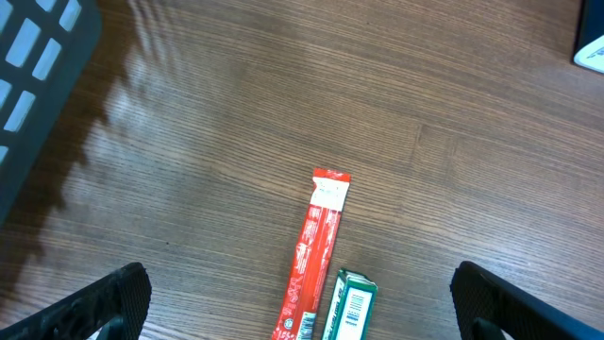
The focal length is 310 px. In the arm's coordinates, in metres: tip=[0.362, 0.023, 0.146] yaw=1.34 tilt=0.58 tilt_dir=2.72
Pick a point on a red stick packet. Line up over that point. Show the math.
Red stick packet: at (332, 180)
Spot straight below the gripper: (277, 232)
Error right in the picture ≈ 0.044 m
Error up in the picture ≈ 0.043 m
Picture right, in the arm's axes = (cos(yaw), sin(yaw)) = (cos(1.34), sin(1.34)) = (0.229, 0.973)
Picture up, in the arm's axes = (-sin(yaw), cos(yaw)) = (-0.973, 0.229)
Move = error right * picture right + error up * picture up = 0.044 * (0.229, 0.973) + 0.043 * (-0.973, 0.229) = (-0.032, 0.053) m
New position = tip + move = (0.362, 0.023) + (-0.032, 0.053) = (0.330, 0.076) m
Distance to move = sqrt((-0.032)^2 + 0.053^2) = 0.062 m
Already lined up (within 0.02 m)? 0.062 >= 0.02, so no
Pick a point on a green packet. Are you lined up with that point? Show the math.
Green packet: at (355, 289)
Spot straight below the gripper: (277, 232)
Error right in the picture ≈ 0.056 m
Error up in the picture ≈ -0.038 m
Picture right, in the arm's axes = (cos(yaw), sin(yaw)) = (cos(1.34), sin(1.34)) = (0.229, 0.973)
Picture up, in the arm's axes = (-sin(yaw), cos(yaw)) = (-0.973, 0.229)
Move = error right * picture right + error up * picture up = 0.056 * (0.229, 0.973) + (-0.038) * (-0.973, 0.229) = (0.050, 0.046) m
New position = tip + move = (0.362, 0.023) + (0.050, 0.046) = (0.412, 0.069) m
Distance to move = sqrt(0.050^2 + 0.046^2) = 0.068 m
Lined up (within 0.02 m)? 0.068 >= 0.02, so no
